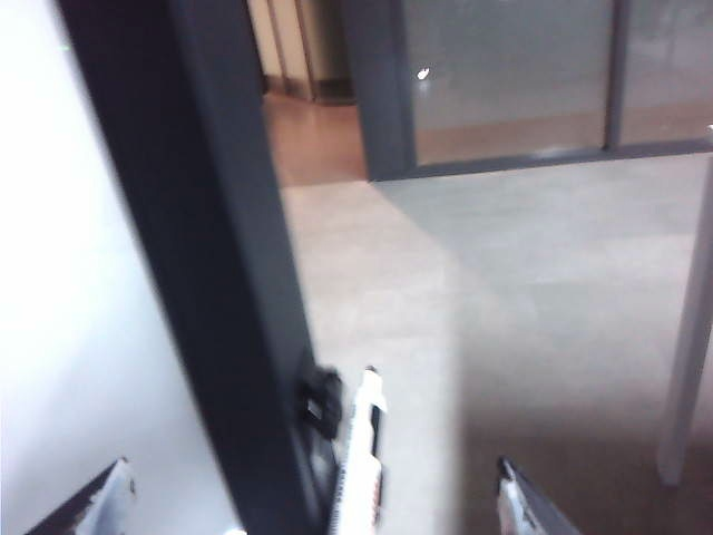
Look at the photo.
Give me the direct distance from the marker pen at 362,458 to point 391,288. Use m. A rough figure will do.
Approximately 1.9 meters.

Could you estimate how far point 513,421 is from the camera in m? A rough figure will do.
Approximately 1.4 meters.

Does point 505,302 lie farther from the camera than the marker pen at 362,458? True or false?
True.

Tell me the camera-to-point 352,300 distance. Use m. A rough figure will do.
Approximately 2.0 meters.

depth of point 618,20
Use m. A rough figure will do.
Approximately 2.6 meters.

